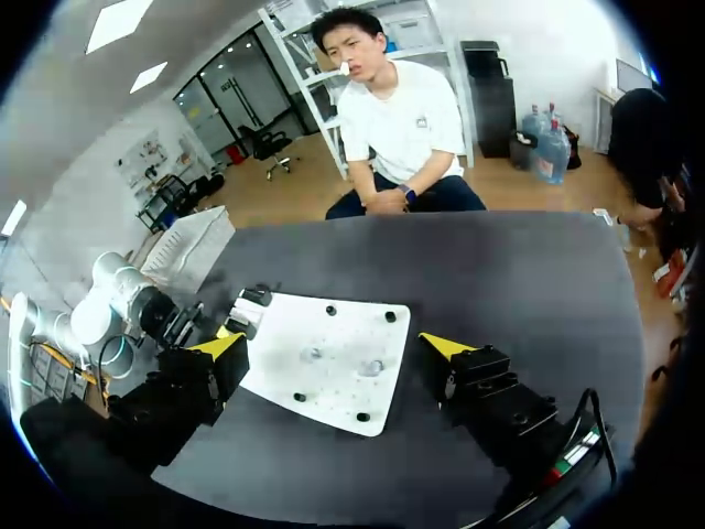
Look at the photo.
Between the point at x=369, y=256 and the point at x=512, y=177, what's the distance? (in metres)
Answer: 1.698m
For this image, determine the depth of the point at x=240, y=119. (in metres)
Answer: About 3.483m.
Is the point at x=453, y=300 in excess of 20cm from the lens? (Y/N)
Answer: Y
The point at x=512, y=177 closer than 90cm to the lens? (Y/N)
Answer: N
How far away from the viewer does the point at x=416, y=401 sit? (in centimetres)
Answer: 19.9cm from the camera.
